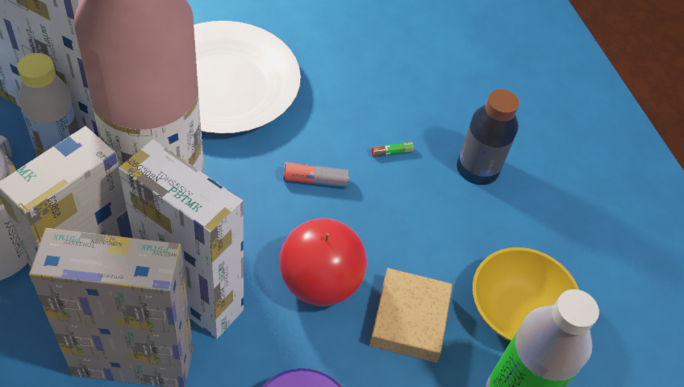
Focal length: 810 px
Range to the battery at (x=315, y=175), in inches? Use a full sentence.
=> The range from the camera to the battery at (x=315, y=175) is 32.1 in.
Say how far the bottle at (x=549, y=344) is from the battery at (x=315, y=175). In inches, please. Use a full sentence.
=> The distance of the bottle at (x=549, y=344) from the battery at (x=315, y=175) is about 12.1 in.
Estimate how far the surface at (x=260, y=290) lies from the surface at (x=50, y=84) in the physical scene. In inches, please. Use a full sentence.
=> Going straight from the surface at (x=50, y=84) to the surface at (x=260, y=290) covers 10.4 in.
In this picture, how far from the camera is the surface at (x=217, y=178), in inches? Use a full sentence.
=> In camera coordinates, the surface at (x=217, y=178) has a depth of 32.3 in.
